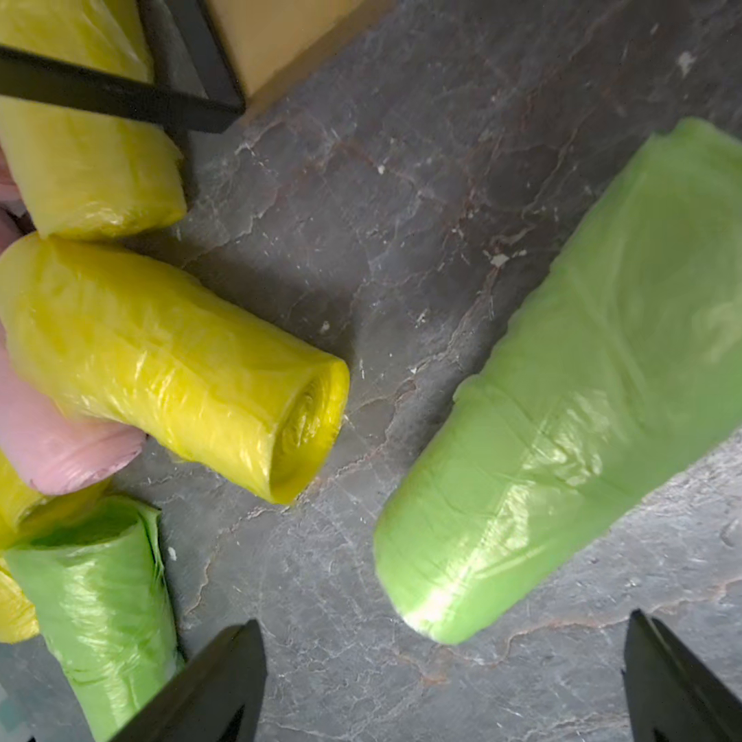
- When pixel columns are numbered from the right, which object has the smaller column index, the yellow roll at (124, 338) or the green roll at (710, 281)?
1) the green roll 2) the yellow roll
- 1) the green roll
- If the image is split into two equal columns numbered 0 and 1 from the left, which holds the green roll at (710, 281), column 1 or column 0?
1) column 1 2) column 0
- 1) column 1
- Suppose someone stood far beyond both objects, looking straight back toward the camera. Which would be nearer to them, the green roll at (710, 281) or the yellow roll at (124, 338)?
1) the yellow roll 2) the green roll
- 1) the yellow roll
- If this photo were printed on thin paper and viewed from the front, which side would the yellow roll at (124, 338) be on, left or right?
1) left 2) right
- 1) left
